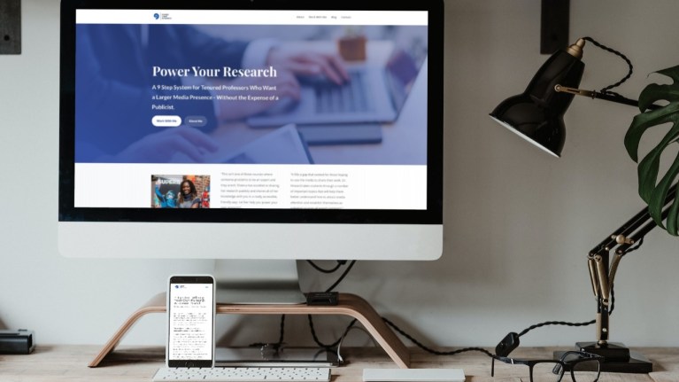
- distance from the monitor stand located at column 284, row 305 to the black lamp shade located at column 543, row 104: 0.5 metres.
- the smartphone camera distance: 1.8 metres.
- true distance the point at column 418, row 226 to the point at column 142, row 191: 0.4 metres.
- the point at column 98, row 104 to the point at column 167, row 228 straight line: 0.2 metres.
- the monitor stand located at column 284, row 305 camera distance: 1.8 metres.
